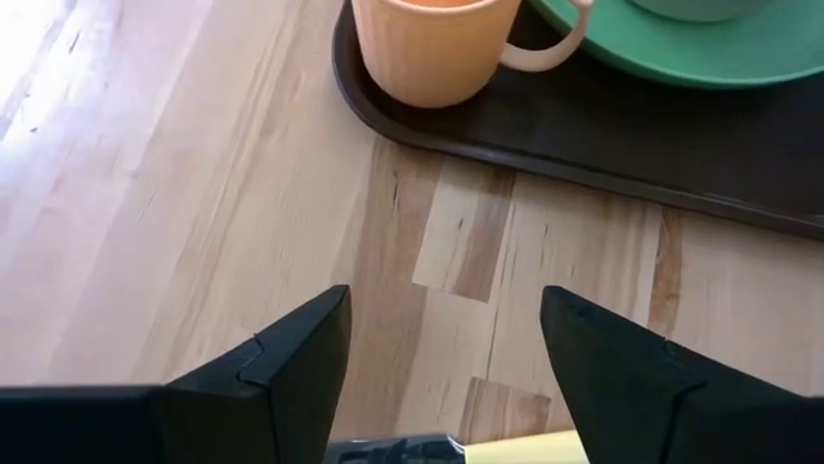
What vertical offset, in the gripper frame, lies between the cup at (435, 47) and the gripper's approach axis? Give it in inches. -> Up 2.8 in
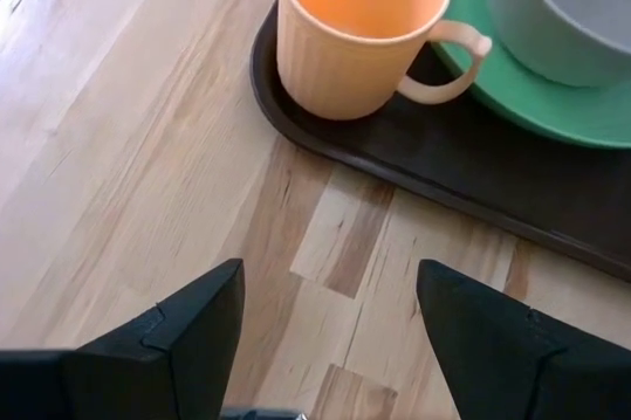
What vertical offset, in the gripper frame, lies between the cup at (350, 41) and the gripper's approach axis? Give it in inches. -> Up 2.8 in
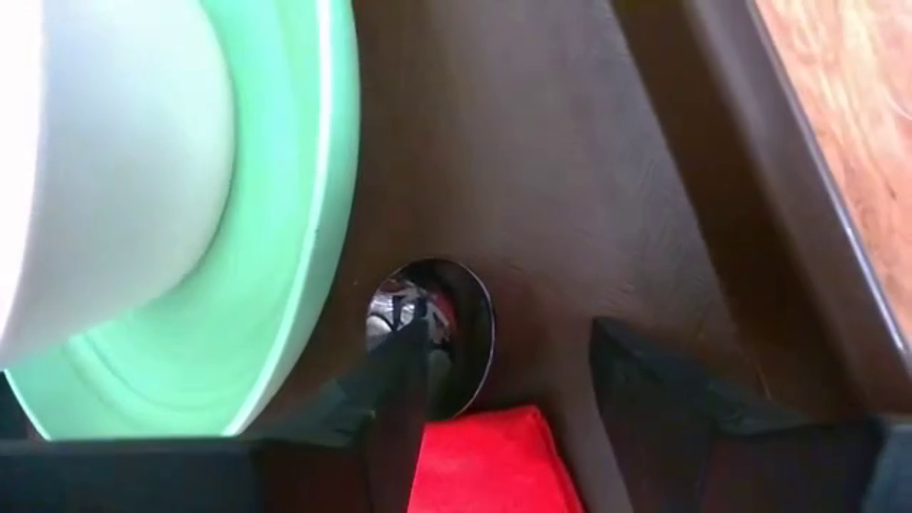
What vertical offset, in the gripper frame, lies between the red napkin at (492, 470) and the gripper's approach axis? Give it in inches. -> Down 1.5 in
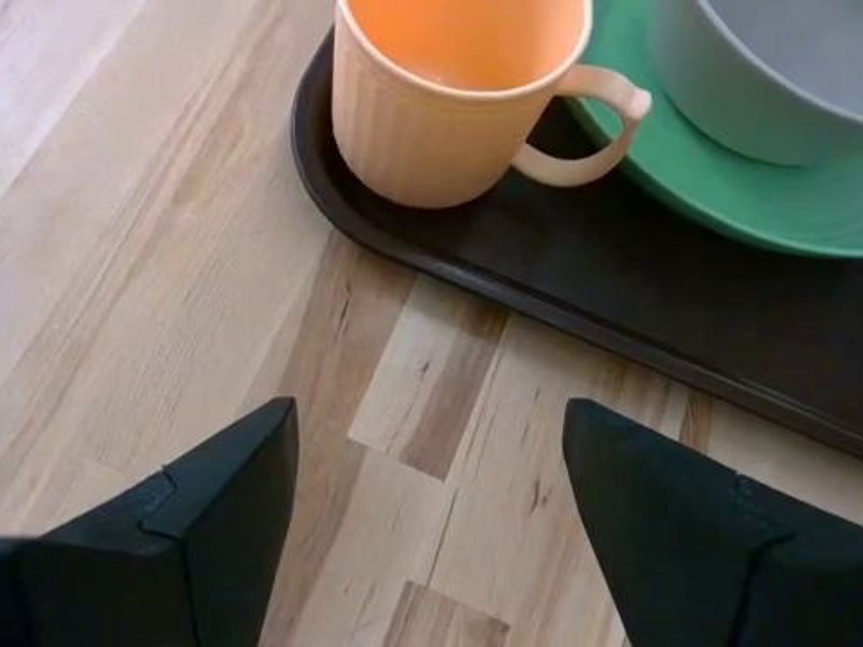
What vertical offset, in the gripper frame, lies between the cup at (452, 65) and the gripper's approach axis? Give it in inches. -> Up 3.1 in
